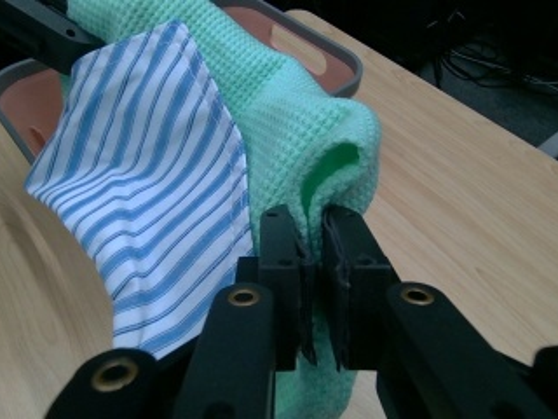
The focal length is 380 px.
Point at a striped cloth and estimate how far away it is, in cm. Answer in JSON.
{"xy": [136, 175], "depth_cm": 14.5}
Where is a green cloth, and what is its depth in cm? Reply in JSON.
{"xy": [309, 131], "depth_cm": 9.7}
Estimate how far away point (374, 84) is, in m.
0.467
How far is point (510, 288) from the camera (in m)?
0.307
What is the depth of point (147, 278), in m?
0.110
